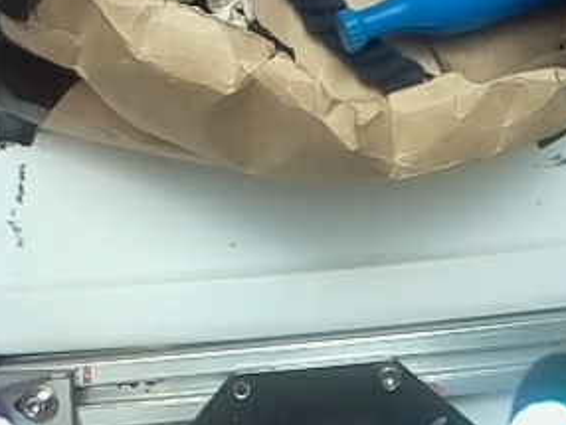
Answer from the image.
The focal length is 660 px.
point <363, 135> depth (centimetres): 19.3
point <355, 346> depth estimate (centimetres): 29.1
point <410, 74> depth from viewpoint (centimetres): 27.3
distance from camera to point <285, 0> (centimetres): 27.6
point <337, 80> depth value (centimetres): 27.6
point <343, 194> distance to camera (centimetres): 29.0
